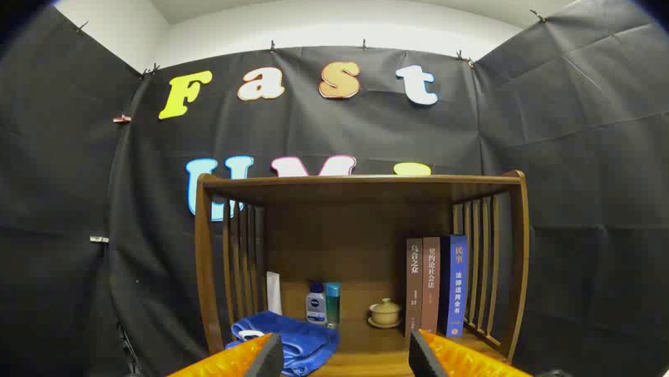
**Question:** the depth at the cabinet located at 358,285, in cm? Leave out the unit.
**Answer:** 69.9

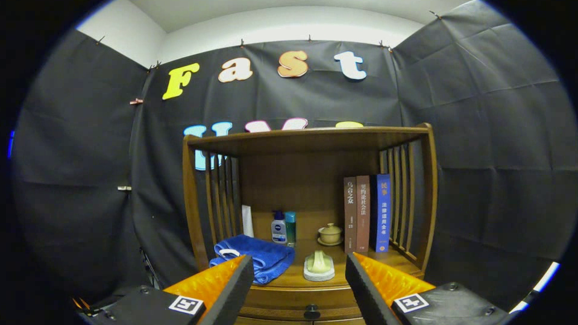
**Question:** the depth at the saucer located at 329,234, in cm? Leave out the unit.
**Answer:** 59.3

